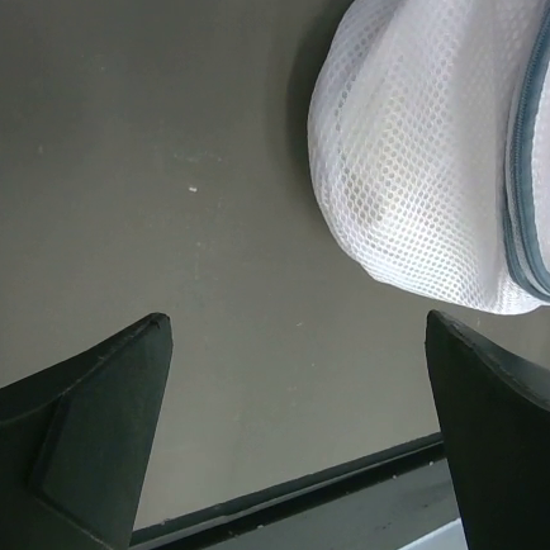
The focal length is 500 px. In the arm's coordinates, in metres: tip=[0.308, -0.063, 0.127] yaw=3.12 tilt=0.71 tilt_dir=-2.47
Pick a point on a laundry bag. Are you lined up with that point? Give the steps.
Laundry bag: at (507, 53)
Spot straight below the gripper: (166, 215)
Gap right in the image ≈ 0.107 m
Gap up in the image ≈ 0.071 m
Image right, in the arm's axes = (cos(yaw), sin(yaw)) = (cos(3.12), sin(3.12)) = (-1.000, 0.022)
Image up, in the arm's axes = (-sin(yaw), cos(yaw)) = (-0.022, -1.000)
Move = gap right × image right + gap up × image up = 0.107 × (-1.000, 0.022) + 0.071 × (-0.022, -1.000) = (-0.109, -0.069) m
New position = tip + move = (0.308, -0.063) + (-0.109, -0.069) = (0.199, -0.132) m
Length of the move = √((-0.109)² + (-0.069)²) = 0.129 m
Lined up (within 0.02 m)? 0.129 ≥ 0.02, so no
